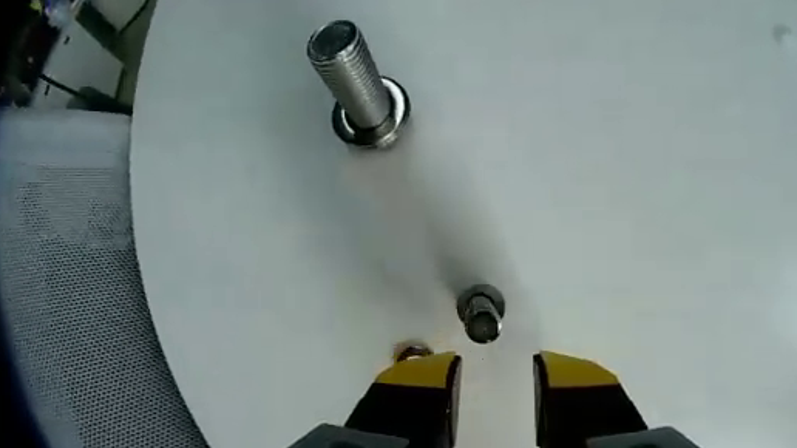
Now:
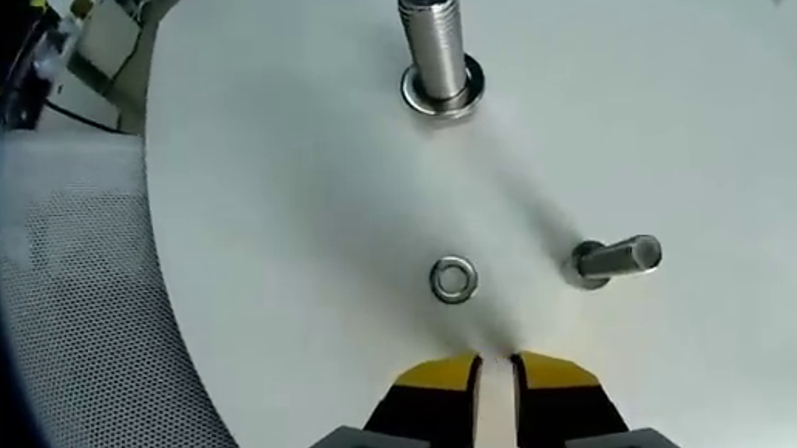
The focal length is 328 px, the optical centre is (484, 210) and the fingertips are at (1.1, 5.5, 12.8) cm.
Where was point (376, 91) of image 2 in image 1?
[319, 110]
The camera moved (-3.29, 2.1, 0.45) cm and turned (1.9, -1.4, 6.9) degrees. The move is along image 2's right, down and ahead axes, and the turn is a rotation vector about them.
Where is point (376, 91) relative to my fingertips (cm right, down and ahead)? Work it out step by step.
Same point in image 1: (319, 110)
Lens distortion: too large to triangulate
Depth ≈ 14.6 cm
Right of the camera ≈ -5.3 cm
Down from the camera ≈ -5.8 cm
From the fingertips = (right, down, depth) − fingertips = (-5.3, -5.8, 14.6) − (1.1, 5.5, 12.8) = (-6.4, -11.3, 1.8) cm
Between the fingers? no
